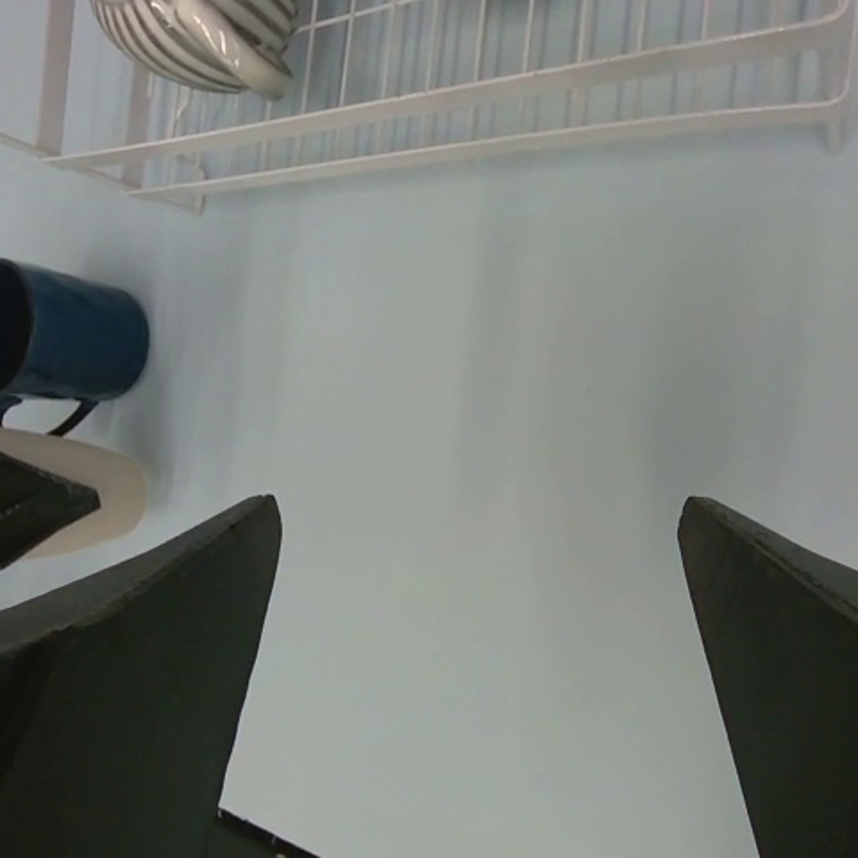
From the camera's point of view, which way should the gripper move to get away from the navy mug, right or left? right
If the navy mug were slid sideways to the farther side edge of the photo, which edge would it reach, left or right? right
